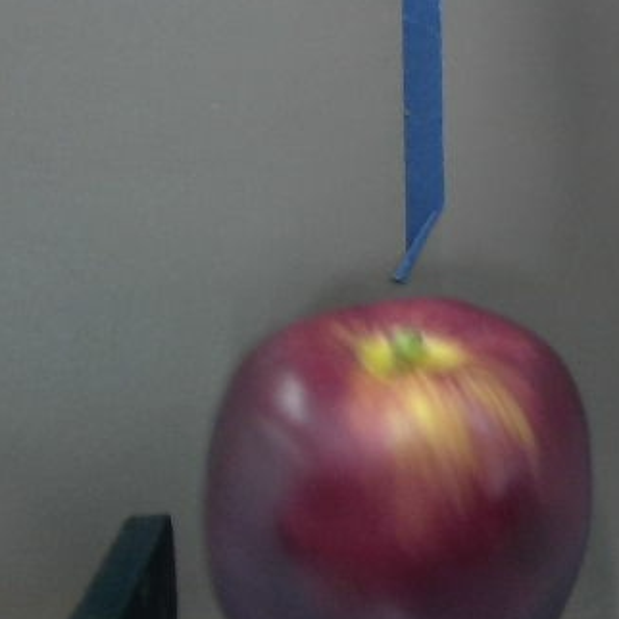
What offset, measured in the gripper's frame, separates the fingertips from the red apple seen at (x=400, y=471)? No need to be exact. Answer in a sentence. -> I can touch the red apple seen at (x=400, y=471) with my fingertips by moving 0.01m to the left, 0.00m up and 0.02m forward.
